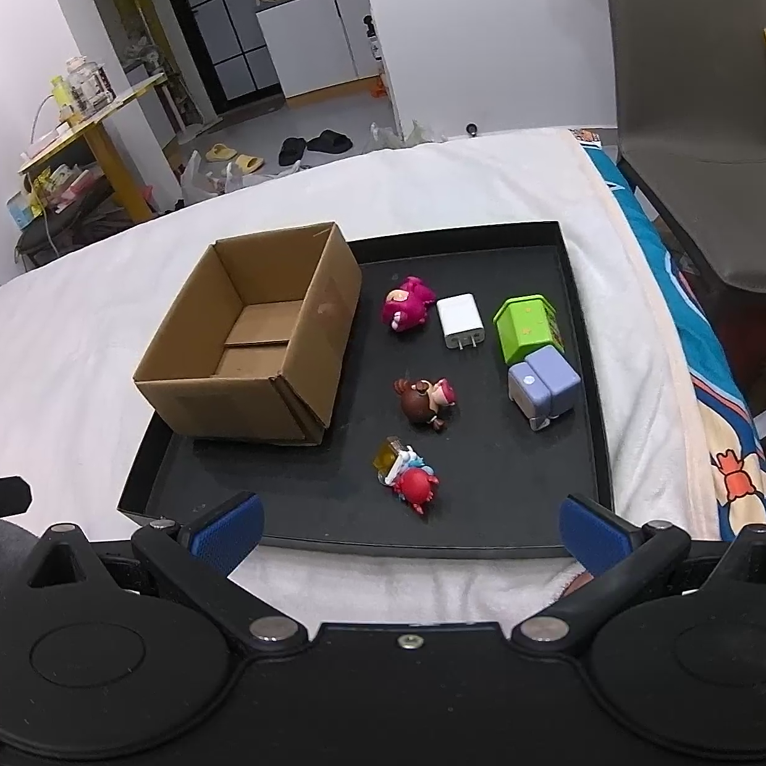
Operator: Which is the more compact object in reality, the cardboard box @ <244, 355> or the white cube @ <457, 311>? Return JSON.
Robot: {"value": "white cube"}
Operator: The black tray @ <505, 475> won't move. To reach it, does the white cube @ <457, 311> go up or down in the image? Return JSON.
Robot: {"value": "down"}
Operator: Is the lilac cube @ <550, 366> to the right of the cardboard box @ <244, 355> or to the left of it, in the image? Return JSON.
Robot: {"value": "right"}
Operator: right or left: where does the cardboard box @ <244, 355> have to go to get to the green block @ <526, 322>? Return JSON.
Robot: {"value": "right"}
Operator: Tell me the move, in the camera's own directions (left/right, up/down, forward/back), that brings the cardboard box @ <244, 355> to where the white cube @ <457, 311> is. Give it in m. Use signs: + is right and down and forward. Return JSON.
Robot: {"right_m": 0.217, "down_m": -0.039, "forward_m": -0.029}
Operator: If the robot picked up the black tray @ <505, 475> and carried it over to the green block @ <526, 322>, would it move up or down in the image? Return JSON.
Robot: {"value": "up"}
